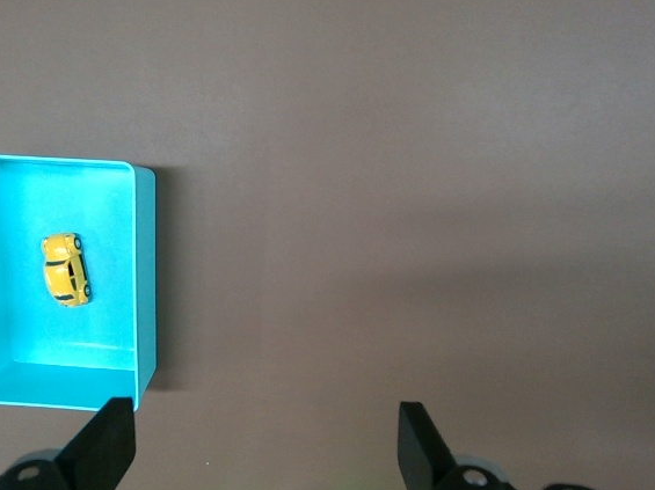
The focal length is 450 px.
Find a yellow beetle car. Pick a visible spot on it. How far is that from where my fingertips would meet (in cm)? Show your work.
Where the fingertips would meet: pixel (267, 427), depth ~ 16.4 cm
Yellow beetle car: pixel (66, 280), depth ~ 61.0 cm
Forward = object depth - fingertip depth = 61.0 - 16.4 = 44.6 cm
Right of the fingertips ~ -30.2 cm
Down from the fingertips ~ -3.0 cm
Distance = sqrt(forward**2 + right**2 + down**2) = sqrt(44.6**2 + (-30.2)**2 + (-3.0)**2) = 53.9 cm
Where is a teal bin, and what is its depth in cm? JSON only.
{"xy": [28, 350], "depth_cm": 67.1}
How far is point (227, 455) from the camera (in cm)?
69.5
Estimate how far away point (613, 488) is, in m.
0.69
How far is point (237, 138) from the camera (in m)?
0.60
